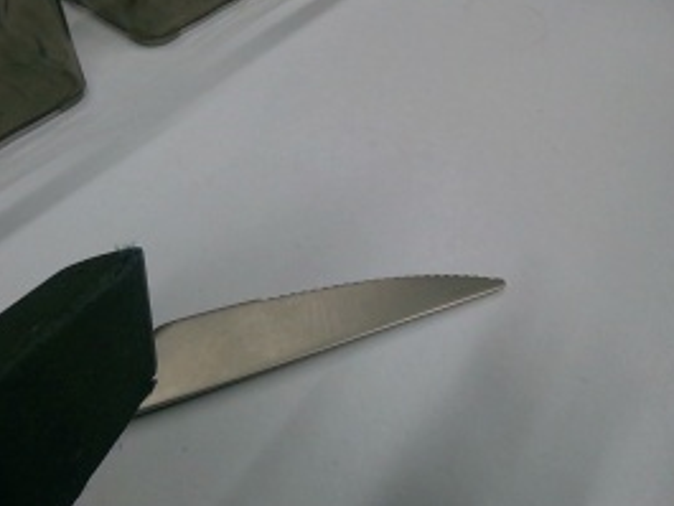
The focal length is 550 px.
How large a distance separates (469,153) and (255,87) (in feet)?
0.275

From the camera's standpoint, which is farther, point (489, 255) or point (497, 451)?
point (489, 255)

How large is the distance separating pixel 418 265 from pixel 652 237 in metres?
0.086

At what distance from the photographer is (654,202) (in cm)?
19.5

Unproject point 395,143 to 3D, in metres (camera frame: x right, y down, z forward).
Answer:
(0.021, -0.040, 0.199)

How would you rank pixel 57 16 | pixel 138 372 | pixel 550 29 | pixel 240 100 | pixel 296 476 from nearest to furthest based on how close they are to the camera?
pixel 138 372
pixel 296 476
pixel 57 16
pixel 240 100
pixel 550 29

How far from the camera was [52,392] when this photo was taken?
6.7cm

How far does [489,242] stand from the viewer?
17.8 cm

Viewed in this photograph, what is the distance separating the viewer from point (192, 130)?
19.3 cm

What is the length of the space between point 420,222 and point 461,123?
0.173 ft

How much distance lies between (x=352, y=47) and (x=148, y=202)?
0.359ft

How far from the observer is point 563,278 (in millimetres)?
172

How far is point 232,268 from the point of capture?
16.4 centimetres

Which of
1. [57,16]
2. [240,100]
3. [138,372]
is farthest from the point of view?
[240,100]

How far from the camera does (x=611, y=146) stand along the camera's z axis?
20.9 cm

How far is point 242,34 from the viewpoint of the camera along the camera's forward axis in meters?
0.225

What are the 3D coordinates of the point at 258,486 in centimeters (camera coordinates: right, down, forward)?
(-1.8, 5.4, 13.2)

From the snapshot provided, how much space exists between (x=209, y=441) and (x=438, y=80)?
6.32 inches

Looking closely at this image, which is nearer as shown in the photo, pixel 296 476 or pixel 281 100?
pixel 296 476

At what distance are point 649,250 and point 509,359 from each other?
7.1cm

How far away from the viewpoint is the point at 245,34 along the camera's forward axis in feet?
0.740

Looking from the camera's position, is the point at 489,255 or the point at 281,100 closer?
the point at 489,255

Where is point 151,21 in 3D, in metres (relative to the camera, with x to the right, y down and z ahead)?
(-0.069, -0.086, 0.205)
